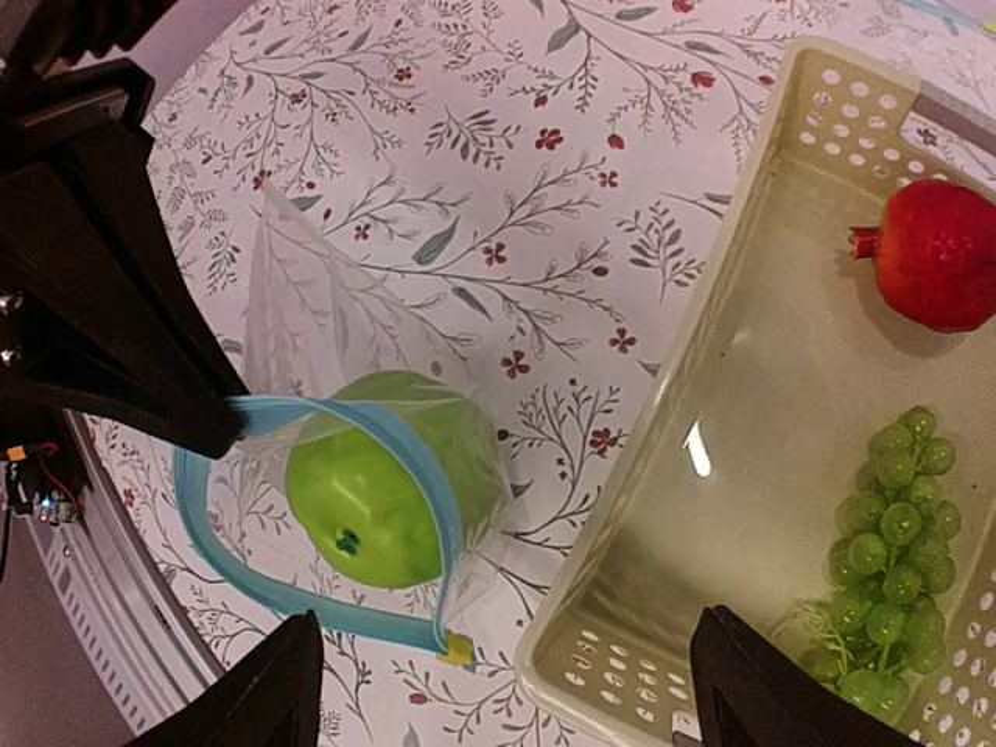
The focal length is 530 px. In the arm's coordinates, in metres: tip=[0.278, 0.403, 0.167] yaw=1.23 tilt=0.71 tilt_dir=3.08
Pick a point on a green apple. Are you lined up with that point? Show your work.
Green apple: pixel (361, 506)
Going straight down, the gripper lands at: (558, 582)
Gap right in the picture ≈ -0.056 m
Gap up in the picture ≈ 0.026 m
Picture right, in the arm's axes = (cos(yaw), sin(yaw)) = (cos(1.23), sin(1.23)) = (0.334, 0.942)
Picture up, in the arm's axes = (-sin(yaw), cos(yaw)) = (-0.942, 0.334)
Move = gap right × picture right + gap up × picture up = -0.056 × (0.334, 0.942) + 0.026 × (-0.942, 0.334) = (-0.043, -0.044) m
Goal = tip + move = (0.278, 0.403) + (-0.043, -0.044) = (0.235, 0.359) m
Length of the move = √((-0.043)² + (-0.044)²) = 0.062 m
Lined up (within 0.02 m)? 0.062 ≥ 0.02, so no
